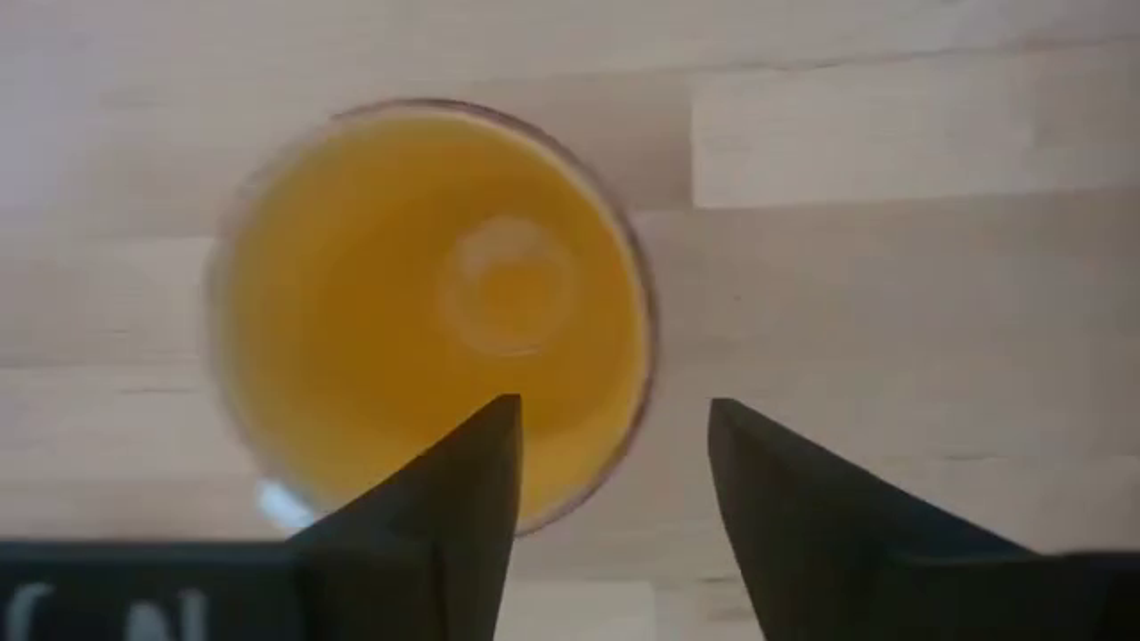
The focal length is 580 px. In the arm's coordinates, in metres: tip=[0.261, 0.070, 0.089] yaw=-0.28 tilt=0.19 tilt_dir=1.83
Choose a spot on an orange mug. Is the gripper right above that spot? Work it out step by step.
Orange mug: at (433, 307)
Spot straight below the gripper: (623, 331)
Offset right in the picture ≈ -0.061 m
Offset up in the picture ≈ 0.007 m
Picture right, in the arm's axes = (cos(yaw), sin(yaw)) = (cos(-0.28), sin(-0.28)) = (0.961, -0.276)
Picture up, in the arm's axes = (-sin(yaw), cos(yaw)) = (0.276, 0.961)
Move = offset right × picture right + offset up × picture up = -0.061 × (0.961, -0.276) + 0.007 × (0.276, 0.961) = (-0.057, 0.024) m
Target = tip + move = (0.261, 0.070) + (-0.057, 0.024) = (0.204, 0.094) m
Length of the move = √((-0.057)² + 0.024²) = 0.062 m
Lined up (within 0.02 m)? 0.062 ≥ 0.02, so no
